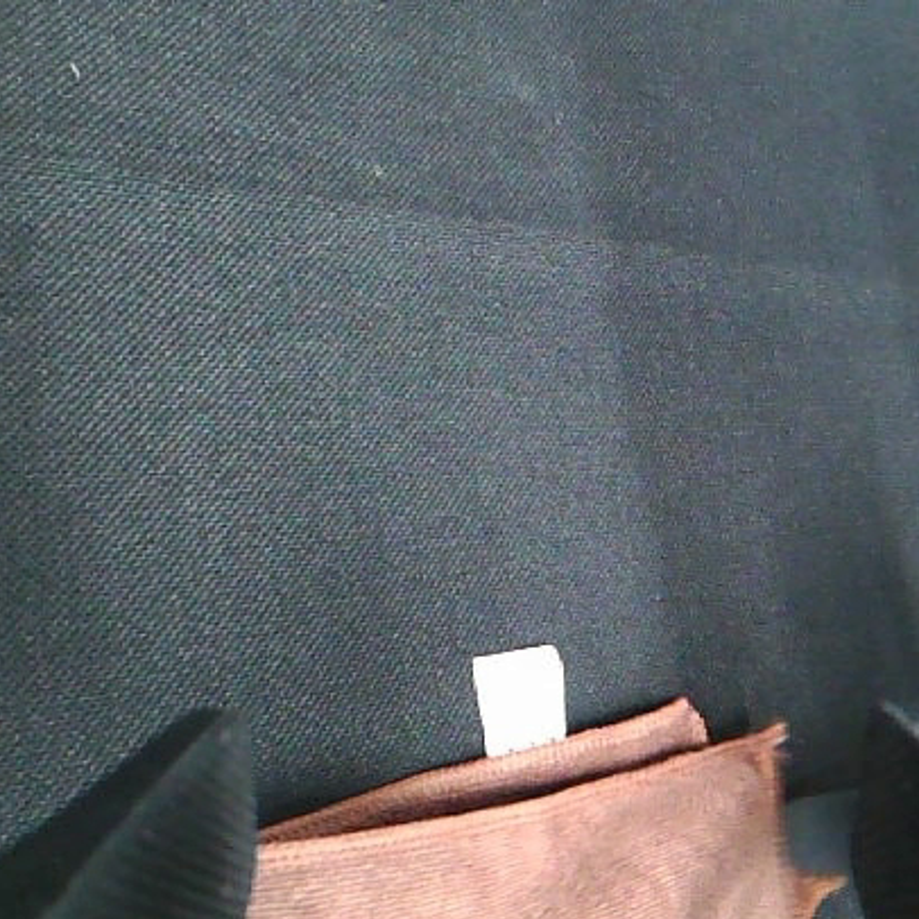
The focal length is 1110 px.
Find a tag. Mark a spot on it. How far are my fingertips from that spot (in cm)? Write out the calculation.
Where the fingertips would meet: at (554, 787), depth ≈ 12.1 cm
Tag: at (517, 684), depth ≈ 30.7 cm
Forward = object depth - fingertip depth = 30.7 - 12.1 = 18.6 cm
Right of the fingertips ≈ -1.0 cm
Down from the fingertips ≈ 2.1 cm
Straight-line distance = √(forward² + right² + down²) = √(18.6² + (-1.0)² + 2.1²) = 18.7 cm
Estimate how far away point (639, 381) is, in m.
0.36
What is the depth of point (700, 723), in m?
0.34
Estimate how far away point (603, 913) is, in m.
0.31
